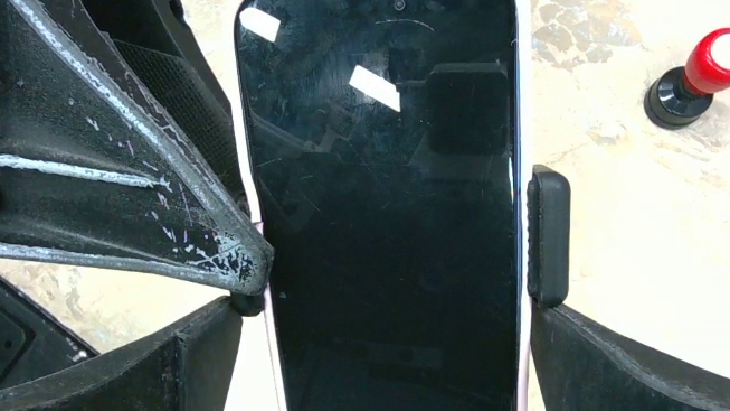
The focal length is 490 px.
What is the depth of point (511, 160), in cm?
11.7
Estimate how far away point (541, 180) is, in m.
0.115
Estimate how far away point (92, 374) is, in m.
0.087
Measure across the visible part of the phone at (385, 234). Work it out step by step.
Physical size ≈ 6.8 cm
Edge pixels: (264, 234), (525, 234)
Apparent size = 525 − 264 = 261 px
